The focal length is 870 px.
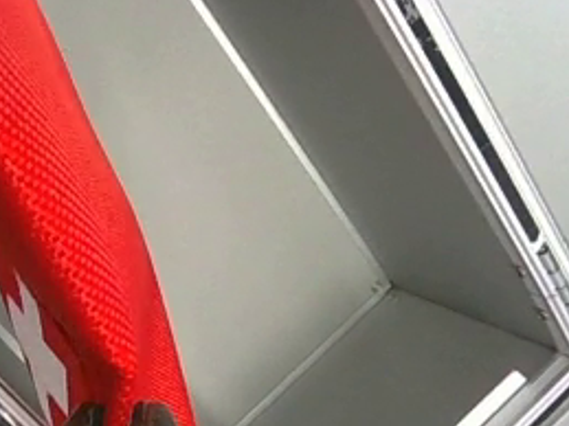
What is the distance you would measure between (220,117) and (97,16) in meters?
0.065

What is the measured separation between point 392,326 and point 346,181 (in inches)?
2.81

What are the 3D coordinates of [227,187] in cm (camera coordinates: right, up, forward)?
(-2.5, 1.0, 37.1)

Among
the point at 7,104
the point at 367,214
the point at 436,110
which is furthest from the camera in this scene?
the point at 367,214

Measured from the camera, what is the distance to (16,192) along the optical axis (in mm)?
113

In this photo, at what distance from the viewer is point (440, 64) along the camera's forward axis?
271 millimetres

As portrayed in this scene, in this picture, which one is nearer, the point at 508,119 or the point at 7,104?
the point at 7,104

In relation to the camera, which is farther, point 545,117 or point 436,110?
point 545,117

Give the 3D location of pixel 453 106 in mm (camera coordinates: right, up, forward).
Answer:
(50, 31, 277)

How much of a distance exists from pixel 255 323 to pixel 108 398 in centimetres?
26.1

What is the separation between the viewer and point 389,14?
0.262 meters

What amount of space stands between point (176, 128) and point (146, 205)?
0.034 meters

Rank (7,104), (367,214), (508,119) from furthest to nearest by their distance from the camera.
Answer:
1. (367,214)
2. (508,119)
3. (7,104)

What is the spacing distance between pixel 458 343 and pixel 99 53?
0.602 ft

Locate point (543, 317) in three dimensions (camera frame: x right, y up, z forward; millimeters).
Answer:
(90, -38, 317)

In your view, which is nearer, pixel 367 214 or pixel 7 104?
pixel 7 104

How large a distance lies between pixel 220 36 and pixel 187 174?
57 millimetres

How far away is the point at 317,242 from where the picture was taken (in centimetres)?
39.7

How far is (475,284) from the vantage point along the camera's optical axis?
344 mm

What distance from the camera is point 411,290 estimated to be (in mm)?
403

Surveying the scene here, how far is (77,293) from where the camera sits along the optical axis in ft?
0.401

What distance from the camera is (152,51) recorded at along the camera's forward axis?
13.69 inches

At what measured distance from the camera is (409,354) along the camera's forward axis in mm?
370
